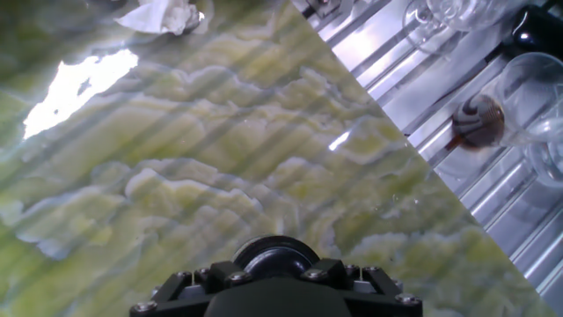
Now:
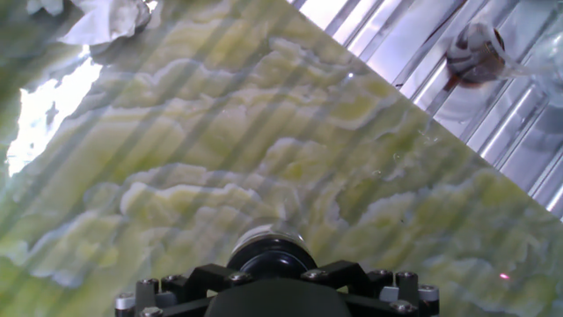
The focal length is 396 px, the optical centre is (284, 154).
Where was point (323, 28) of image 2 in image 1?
[349, 69]
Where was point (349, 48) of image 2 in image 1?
[369, 92]
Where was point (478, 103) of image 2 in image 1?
[475, 166]
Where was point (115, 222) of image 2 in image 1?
[117, 202]
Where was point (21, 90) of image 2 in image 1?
[61, 59]
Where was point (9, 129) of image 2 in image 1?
[38, 90]
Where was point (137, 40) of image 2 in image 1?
[182, 41]
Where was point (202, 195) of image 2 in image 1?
[208, 194]
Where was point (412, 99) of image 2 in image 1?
[417, 148]
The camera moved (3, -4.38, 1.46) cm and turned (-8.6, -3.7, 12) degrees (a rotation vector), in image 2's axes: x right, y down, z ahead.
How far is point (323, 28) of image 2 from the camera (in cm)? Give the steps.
Same point in image 1: (349, 69)
Lens distortion: small
With the camera's turn undone = (349, 69) rotated by (8.6, 3.7, -12) degrees = (352, -12)
Parallax in y = -12 - 28 = -40 px
Pixels from centre = -12 - 154 = -166 px
Depth = (focal length · move down - pixels from centre · move ahead) / parallax = (396 · (-4.38) - (-166) · 1.46) / (-40) = (-1734.48 - (-242.36)) / (-40) = -1492.12 / (-40) = 37.3 cm
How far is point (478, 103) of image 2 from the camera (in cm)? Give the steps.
Same point in image 1: (475, 166)
Lens distortion: small
With the camera's turn undone = (475, 166) rotated by (8.6, 3.7, -12) degrees = (502, 61)
Parallax in y = 61 - 103 = -42 px
Pixels from centre = 61 - 154 = -93 px
Depth = (focal length · move down - pixels from centre · move ahead) / parallax = (396 · (-4.38) - (-93) · 1.46) / (-42) = (-1734.48 - (-135.78)) / (-42) = -1598.7 / (-42) = 38.1 cm
